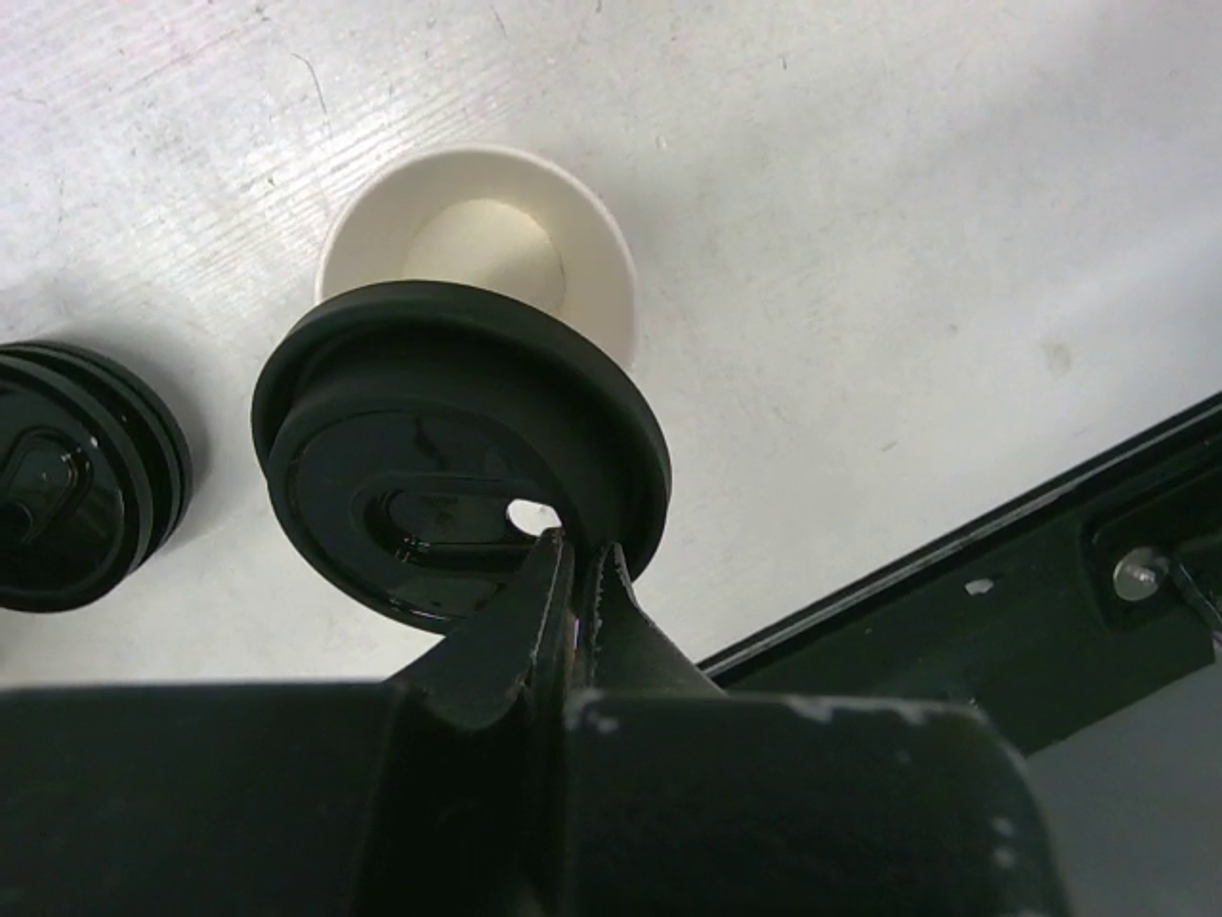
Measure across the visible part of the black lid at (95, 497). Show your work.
Physical size ≈ 8.4 cm
Edges: (95, 354), (95, 598)
Size in pixels = 598 - 354 = 244 px
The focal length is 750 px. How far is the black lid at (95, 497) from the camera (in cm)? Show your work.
Distance from the camera = focal length * physical size / size in pixels = 750 * 8.4 / 244 = 25.8 cm
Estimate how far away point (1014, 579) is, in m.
0.374
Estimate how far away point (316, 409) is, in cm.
13.2
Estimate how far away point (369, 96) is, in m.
0.264
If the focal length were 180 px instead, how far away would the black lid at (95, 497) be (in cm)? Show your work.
Distance from the camera = focal length * physical size / size in pixels = 180 * 8.4 / 244 = 6.2 cm
